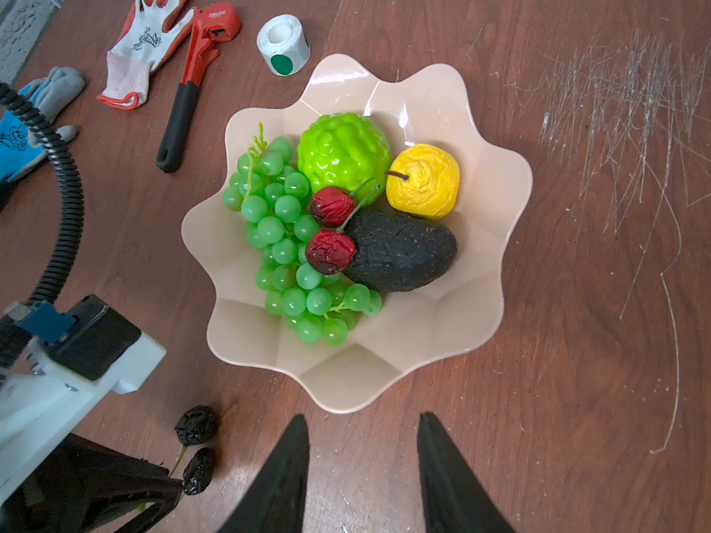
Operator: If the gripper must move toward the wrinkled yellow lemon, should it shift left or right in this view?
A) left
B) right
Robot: B)
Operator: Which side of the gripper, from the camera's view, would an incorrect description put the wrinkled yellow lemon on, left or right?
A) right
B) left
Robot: B)
